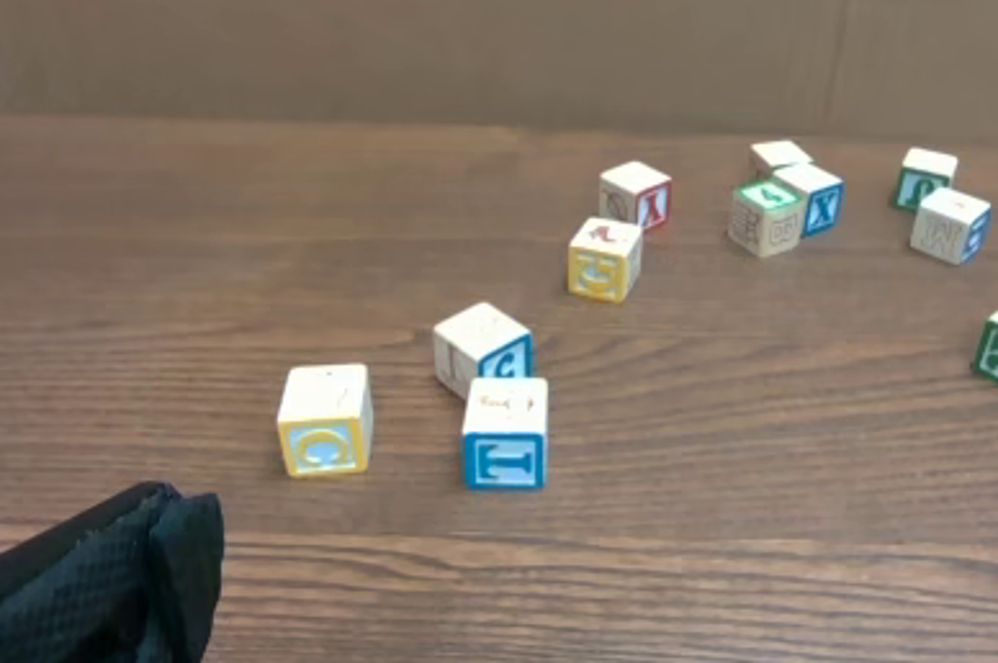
How much approach distance remains between the fingertips and the pale wooden cube at (482, 340), in inches? A rough figure will do. Don't use digits.
=> nine inches
Left or right of the claw is the pale wooden cube at (482, 340)?
=> left
Would a 4 inches advance of the TCP along its approach vector fall short of the small wooden cube at (505, 425)? Return a boolean.
=> true
The gripper must shift which way to line up with the small wooden cube at (505, 425), left or right?
=> left
